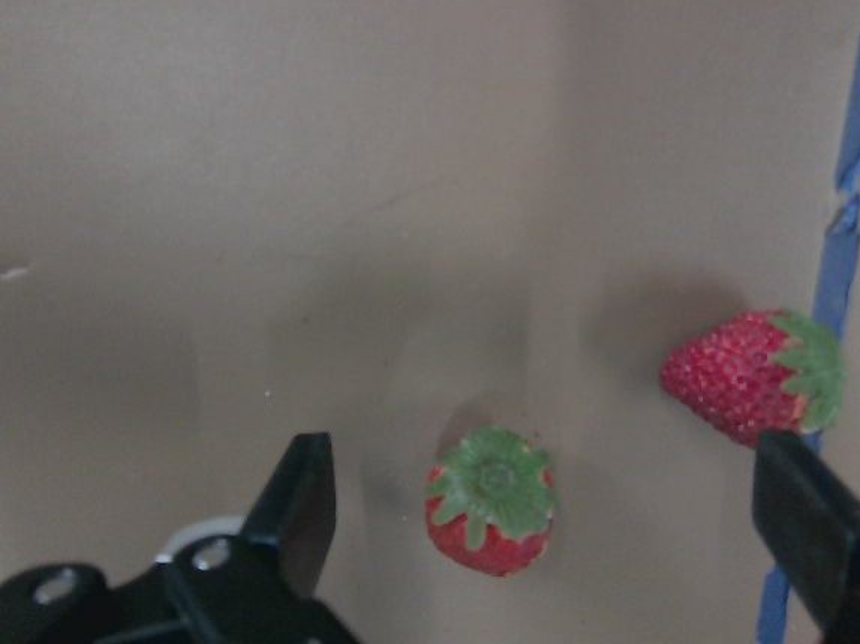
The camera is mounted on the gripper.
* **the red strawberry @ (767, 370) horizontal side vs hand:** right
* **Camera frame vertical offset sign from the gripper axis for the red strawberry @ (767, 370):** up
